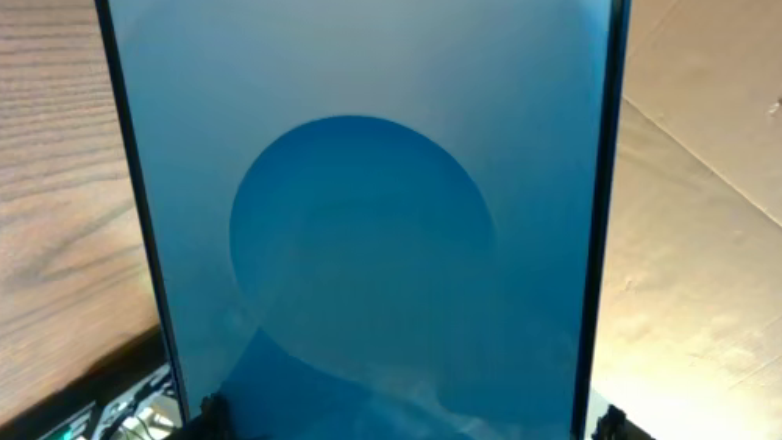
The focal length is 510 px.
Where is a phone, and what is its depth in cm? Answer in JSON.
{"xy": [370, 120], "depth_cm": 7.5}
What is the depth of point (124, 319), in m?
0.38
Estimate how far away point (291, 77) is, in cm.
7.4
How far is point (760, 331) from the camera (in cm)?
81.0
